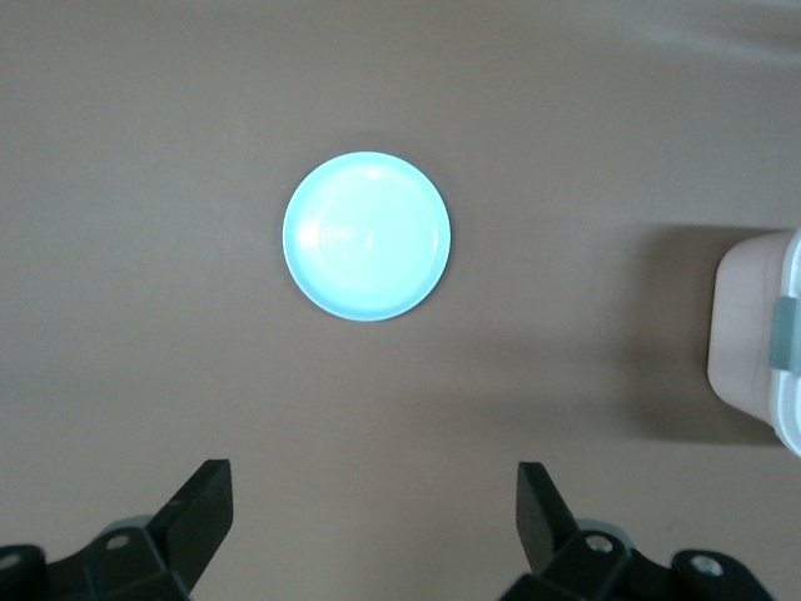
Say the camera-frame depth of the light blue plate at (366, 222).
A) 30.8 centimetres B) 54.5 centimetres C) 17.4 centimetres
B
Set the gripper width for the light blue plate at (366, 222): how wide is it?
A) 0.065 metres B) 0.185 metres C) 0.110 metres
B
